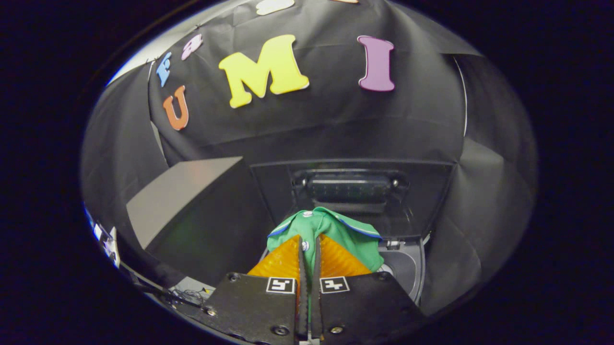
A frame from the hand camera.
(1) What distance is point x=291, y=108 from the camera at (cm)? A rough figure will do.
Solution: 55 centimetres
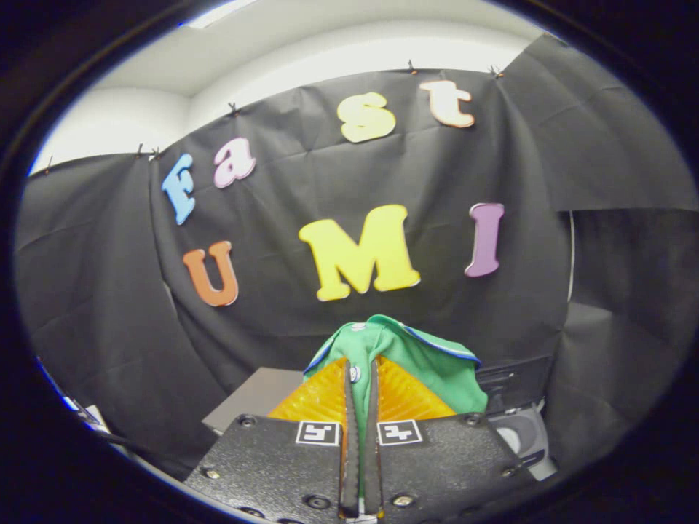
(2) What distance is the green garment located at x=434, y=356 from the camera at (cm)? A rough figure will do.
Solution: 13 centimetres
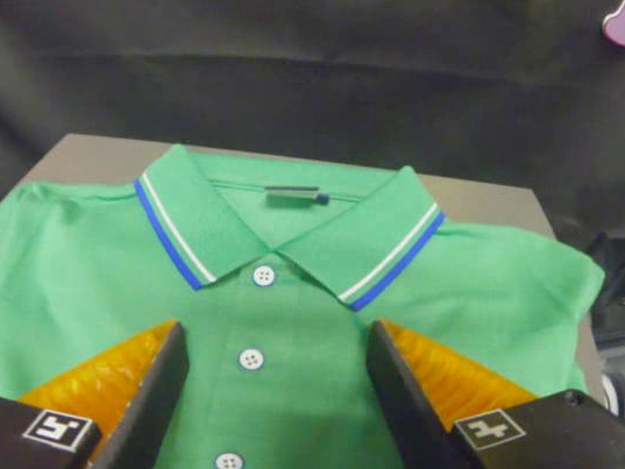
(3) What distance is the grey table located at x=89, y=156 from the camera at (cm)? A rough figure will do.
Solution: 24 centimetres
